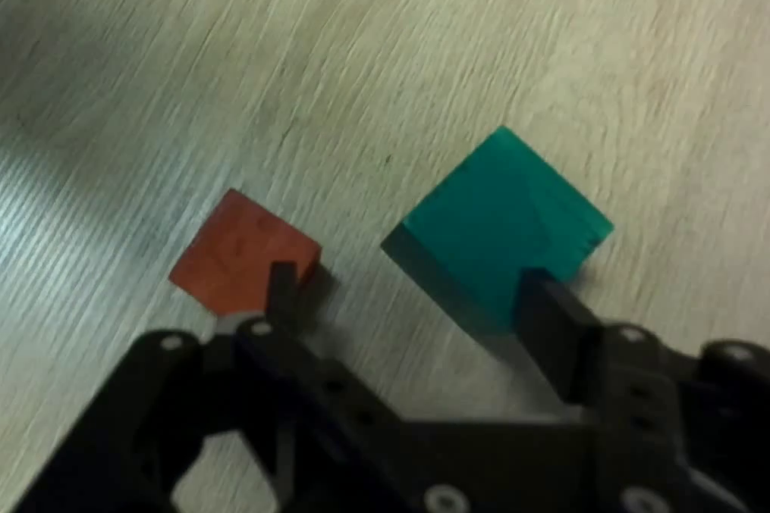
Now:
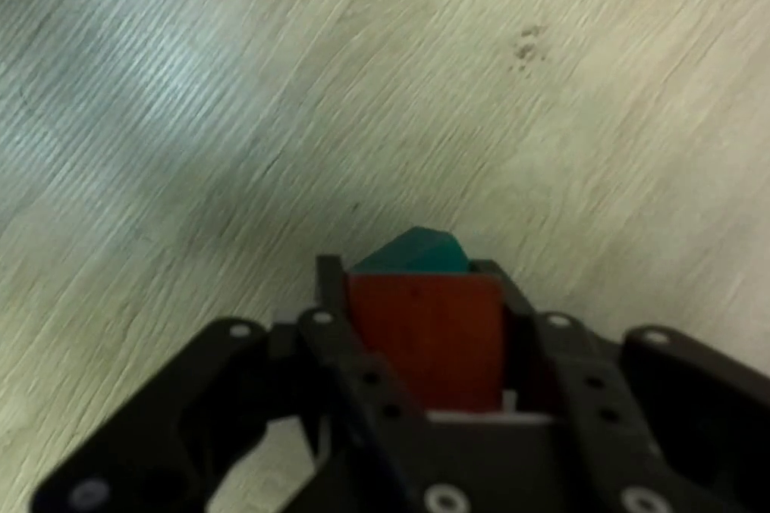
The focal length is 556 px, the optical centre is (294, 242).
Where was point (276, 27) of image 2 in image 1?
[263, 5]
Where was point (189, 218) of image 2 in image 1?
[208, 208]
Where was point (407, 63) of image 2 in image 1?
[405, 9]
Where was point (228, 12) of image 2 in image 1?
[213, 1]
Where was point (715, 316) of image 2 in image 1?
out of view
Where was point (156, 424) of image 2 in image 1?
on the gripper
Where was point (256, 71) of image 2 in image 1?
[251, 49]
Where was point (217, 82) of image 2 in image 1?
[213, 66]
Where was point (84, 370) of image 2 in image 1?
hidden
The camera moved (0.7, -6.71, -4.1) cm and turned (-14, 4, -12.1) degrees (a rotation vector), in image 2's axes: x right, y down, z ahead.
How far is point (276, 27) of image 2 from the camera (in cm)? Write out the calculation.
Match in image 1: (263, 5)
Lens distortion: small
Without the rotation = (263, 5) rotated by (14, -4, 12.1) degrees = (291, -185)
Parallax in y = -185 − 27 = -212 px
Pixels from centre = -185 − 242 = -427 px
Depth = (focal length × move down − pixels from centre × move ahead) / parallax = (556 × (-6.71) − (-427) × (-4.1)) / (-212) = (-3730.76 − 1750.7) / (-212) = -5481.46 / (-212) = 25.9 cm
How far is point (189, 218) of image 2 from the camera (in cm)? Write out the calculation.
Match in image 1: (208, 208)
Lens distortion: small
Without the rotation = (208, 208) rotated by (14, -4, 12.1) degrees = (187, 43)
Parallax in y = 43 − 218 = -175 px
Pixels from centre = 43 − 242 = -199 px
Depth = (focal length × move down − pixels from centre × move ahead) / parallax = (556 × (-6.71) − (-199) × (-4.1)) / (-175) = (-3730.76 − 815.9) / (-175) = -4546.66 / (-175) = 26.0 cm
